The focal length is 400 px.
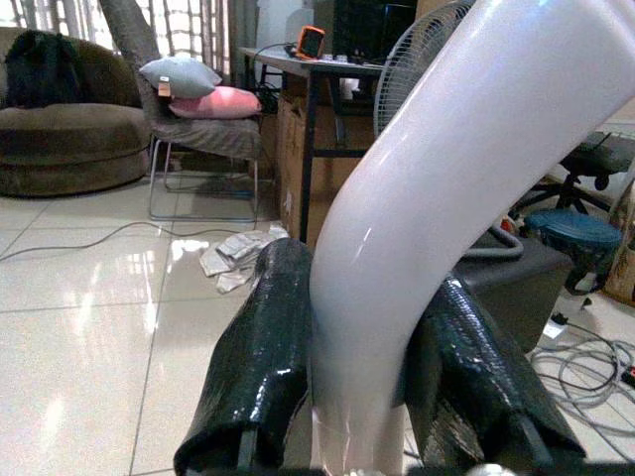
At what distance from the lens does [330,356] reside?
7.1 cm

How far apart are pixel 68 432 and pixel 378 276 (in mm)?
916

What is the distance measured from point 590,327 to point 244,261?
1.025 meters

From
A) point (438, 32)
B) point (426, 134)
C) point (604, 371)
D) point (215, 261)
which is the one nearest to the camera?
point (426, 134)

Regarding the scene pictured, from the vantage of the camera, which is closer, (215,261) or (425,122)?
(425,122)

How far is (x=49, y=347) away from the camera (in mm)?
922

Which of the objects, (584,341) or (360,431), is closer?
(360,431)

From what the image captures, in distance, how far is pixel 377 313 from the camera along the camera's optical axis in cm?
6.4

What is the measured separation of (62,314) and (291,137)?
2.749ft

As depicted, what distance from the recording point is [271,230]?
1.373 metres

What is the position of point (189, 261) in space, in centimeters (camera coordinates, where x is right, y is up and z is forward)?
(-41.4, -8.8, 129.8)

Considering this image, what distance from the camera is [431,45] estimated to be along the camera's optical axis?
727 mm

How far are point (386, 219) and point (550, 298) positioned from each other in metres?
1.056

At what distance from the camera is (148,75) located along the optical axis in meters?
1.335

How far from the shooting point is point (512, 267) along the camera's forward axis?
0.845 m

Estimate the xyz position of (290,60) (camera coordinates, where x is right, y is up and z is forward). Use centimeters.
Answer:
(-6.6, 42.7, 98.8)

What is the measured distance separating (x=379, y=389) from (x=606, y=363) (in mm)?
1218

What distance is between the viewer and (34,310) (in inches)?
40.36

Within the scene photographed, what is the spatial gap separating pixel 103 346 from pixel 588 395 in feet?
3.690

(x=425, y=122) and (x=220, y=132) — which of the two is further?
(x=220, y=132)

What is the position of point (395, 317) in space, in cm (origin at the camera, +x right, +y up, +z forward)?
(1.3, -1.3, 6.4)

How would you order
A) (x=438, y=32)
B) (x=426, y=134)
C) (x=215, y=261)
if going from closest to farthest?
(x=426, y=134) → (x=438, y=32) → (x=215, y=261)

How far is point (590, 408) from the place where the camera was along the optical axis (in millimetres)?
881
